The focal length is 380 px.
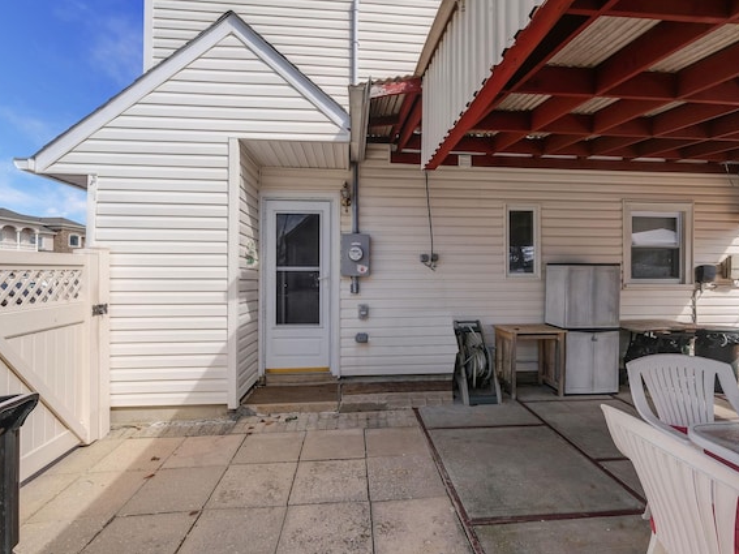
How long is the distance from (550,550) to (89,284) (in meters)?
3.97

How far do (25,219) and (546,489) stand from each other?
18121 millimetres

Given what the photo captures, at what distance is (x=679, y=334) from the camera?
4.57 meters

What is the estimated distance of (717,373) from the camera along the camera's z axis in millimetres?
2400

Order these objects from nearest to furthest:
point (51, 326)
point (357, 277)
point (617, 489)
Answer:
point (617, 489)
point (51, 326)
point (357, 277)

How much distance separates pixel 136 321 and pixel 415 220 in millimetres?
3214

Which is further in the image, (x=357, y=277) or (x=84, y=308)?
(x=357, y=277)

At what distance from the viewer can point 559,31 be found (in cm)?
211

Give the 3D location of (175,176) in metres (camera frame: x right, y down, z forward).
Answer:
(-1.89, -0.98, 3.73)

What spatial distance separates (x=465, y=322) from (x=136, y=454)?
3.63 metres

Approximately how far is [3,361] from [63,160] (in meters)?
2.01

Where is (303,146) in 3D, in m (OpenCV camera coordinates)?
(-0.68, -1.35, 3.91)

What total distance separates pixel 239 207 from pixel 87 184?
4.55 feet

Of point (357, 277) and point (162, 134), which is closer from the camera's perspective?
point (162, 134)

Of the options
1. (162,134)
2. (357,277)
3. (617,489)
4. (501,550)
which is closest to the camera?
(501,550)

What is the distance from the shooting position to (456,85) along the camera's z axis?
8.39ft

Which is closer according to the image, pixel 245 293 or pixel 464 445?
pixel 464 445

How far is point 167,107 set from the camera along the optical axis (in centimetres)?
370

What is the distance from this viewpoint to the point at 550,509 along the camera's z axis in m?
2.32

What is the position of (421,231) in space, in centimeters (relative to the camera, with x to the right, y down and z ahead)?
(67, -58, 471)

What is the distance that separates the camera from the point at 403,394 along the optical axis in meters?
4.26

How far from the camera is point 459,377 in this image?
4383mm

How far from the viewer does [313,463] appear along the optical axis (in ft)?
9.75
